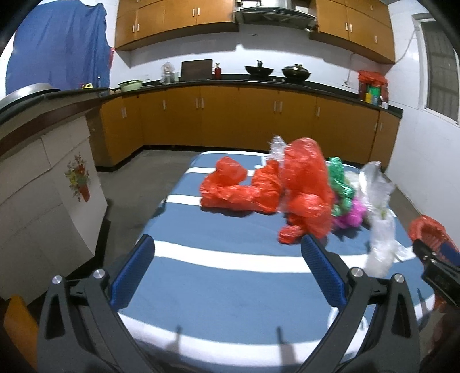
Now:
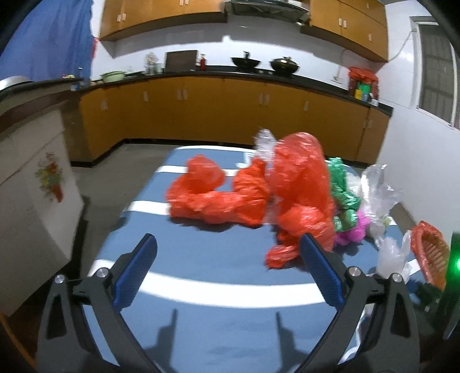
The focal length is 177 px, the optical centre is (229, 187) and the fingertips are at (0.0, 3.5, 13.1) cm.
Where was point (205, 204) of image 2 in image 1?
[231, 194]
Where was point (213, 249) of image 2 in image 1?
[237, 229]
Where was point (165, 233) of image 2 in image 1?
[198, 218]
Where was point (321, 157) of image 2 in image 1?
[320, 156]
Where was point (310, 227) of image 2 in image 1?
[312, 209]
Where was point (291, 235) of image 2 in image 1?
[298, 217]
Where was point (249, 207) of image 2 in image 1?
[266, 198]
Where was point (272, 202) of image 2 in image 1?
[284, 195]
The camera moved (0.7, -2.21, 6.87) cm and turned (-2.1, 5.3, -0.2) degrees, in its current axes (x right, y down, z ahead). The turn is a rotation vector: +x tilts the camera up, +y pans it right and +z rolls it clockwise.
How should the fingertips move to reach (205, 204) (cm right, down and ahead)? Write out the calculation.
In image 1: (231, 194)
Lens distortion: small
Without the rotation = (231, 194) rotated by (2.1, -5.3, 0.2) degrees = (215, 187)
Disparity in y = 187 − 204 = -17 px
Pixels from centre = 187 − 187 = 0 px
Depth = (focal length × move down − pixels from centre × move ahead) ÷ disparity = (177 × (-2.21) − 0 × 6.87) ÷ (-17) = (-391.17 − 0) ÷ (-17) = -391.17 ÷ (-17) = 23.0 cm
Right of the camera = (x − centre x) × depth ÷ focal length = (205 − 229) × 23.0 ÷ 177 = -3.1 cm
Down from the camera = (y − centre y) × depth ÷ focal length = (204 − 187) × 23.0 ÷ 177 = 2.2 cm
From the fingertips = (right, down, depth) − fingertips = (-3.1, 2.2, 23.0) − (0.0, 3.5, 13.1) = (-3.1, -1.3, 9.9) cm
Would closing now pinch that exact spot? no
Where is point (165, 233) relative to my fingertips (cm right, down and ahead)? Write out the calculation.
In image 1: (198, 218)
Lens distortion: too large to triangulate
Depth by eye ≈ 23.2 cm
Right of the camera ≈ -9.1 cm
Down from the camera ≈ 6.5 cm
From the fingertips = (right, down, depth) − fingertips = (-9.1, 6.5, 23.2) − (0.0, 3.5, 13.1) = (-9.1, 3.0, 10.1) cm
Would closing now pinch that exact spot? no
